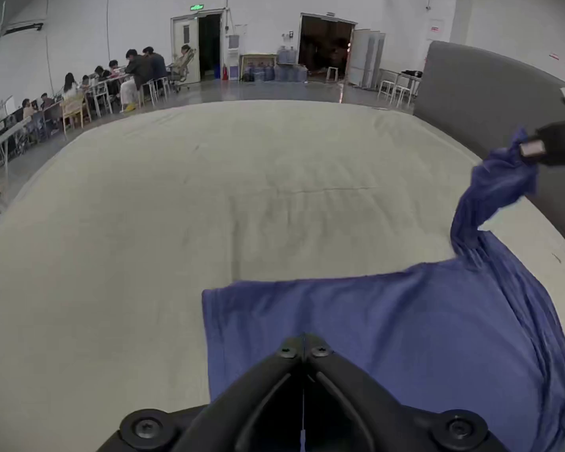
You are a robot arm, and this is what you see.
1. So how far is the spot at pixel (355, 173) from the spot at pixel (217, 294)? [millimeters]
383
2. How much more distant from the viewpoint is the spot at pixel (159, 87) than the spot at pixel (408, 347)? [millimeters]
3616
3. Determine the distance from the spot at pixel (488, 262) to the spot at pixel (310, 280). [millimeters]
323
